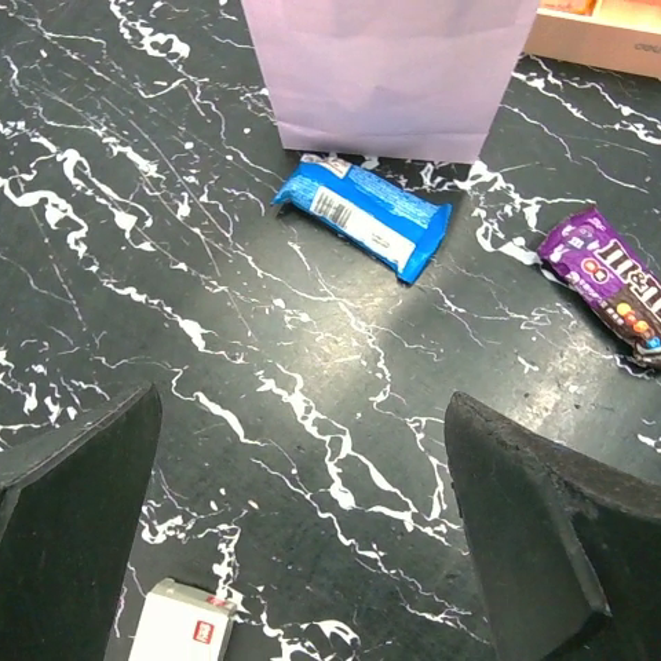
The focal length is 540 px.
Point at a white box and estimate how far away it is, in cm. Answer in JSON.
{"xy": [185, 625], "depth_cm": 33.9}
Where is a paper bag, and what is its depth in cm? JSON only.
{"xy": [402, 79], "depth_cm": 31.9}
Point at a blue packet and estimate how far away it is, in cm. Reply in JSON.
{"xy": [395, 226], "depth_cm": 38.9}
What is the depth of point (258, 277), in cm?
41.2
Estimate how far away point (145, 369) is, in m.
0.407
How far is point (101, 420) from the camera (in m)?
0.113
